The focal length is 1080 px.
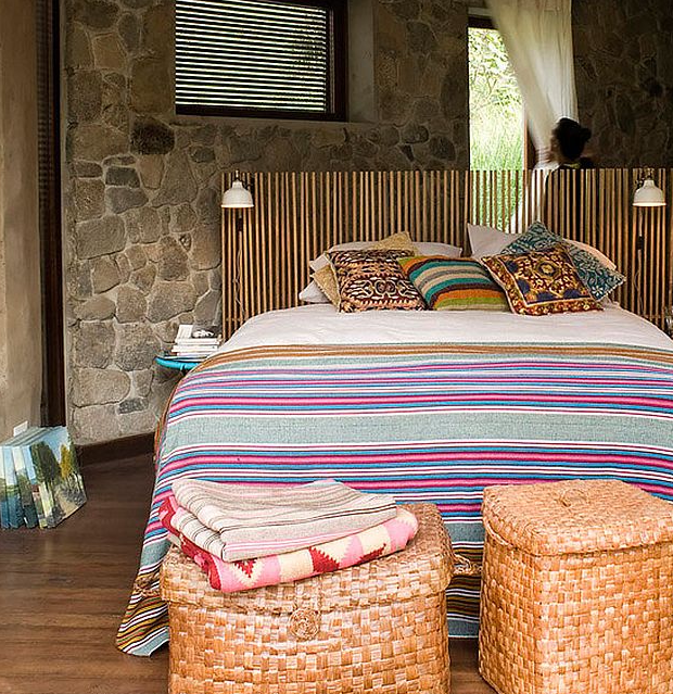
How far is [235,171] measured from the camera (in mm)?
5506

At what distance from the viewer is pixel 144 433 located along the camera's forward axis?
17.7 ft

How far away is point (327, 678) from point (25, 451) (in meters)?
2.21

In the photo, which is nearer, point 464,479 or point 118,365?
point 464,479

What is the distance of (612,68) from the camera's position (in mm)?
6857

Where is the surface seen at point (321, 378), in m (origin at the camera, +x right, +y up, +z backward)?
(-0.04, -0.09, -3.30)

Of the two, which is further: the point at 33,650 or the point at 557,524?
the point at 33,650

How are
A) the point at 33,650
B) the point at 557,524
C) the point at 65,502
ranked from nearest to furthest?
1. the point at 557,524
2. the point at 33,650
3. the point at 65,502

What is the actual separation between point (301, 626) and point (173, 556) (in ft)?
1.16

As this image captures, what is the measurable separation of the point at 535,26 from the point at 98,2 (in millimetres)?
2786

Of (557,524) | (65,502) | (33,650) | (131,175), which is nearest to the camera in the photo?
(557,524)

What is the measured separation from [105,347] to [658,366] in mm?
2871

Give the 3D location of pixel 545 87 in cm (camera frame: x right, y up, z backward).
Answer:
(131, 163, -662)

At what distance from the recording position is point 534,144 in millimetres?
6643

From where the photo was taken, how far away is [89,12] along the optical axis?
5.06m

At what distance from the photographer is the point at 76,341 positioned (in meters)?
5.14

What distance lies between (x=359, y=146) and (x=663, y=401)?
3.30 meters

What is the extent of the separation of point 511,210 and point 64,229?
86.4 inches

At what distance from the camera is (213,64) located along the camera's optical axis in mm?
5770

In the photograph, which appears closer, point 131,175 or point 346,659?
point 346,659

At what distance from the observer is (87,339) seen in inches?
203

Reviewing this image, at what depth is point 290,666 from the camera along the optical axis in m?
2.51

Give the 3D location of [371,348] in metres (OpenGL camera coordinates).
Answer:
(0.12, 0.00, -3.52)
